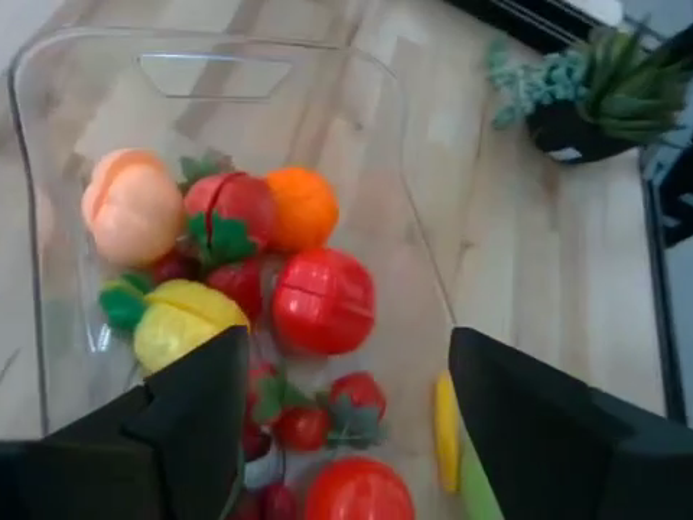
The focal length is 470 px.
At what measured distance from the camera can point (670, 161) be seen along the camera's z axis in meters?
0.477

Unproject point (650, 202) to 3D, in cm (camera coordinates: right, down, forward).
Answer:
(28.7, -5.4, 46.6)

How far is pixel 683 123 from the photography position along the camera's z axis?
1.542ft

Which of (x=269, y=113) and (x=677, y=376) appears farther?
(x=677, y=376)

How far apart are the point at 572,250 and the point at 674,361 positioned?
0.117m

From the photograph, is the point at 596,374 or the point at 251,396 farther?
the point at 596,374

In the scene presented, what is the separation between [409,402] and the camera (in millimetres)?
285

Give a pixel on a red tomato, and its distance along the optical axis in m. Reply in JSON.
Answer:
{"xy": [322, 301], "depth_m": 0.226}

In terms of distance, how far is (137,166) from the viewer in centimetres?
22.6

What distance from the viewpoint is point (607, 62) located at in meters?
0.362

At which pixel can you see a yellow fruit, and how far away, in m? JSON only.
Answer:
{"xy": [182, 321], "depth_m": 0.203}

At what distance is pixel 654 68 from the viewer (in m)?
0.343

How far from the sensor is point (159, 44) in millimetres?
319

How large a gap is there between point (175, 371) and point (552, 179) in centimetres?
41.4

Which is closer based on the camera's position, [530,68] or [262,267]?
[262,267]

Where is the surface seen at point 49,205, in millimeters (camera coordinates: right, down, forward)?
(-165, -30, 246)

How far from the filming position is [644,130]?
0.360 m

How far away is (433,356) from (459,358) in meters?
0.208

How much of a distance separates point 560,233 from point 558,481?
1.192 feet
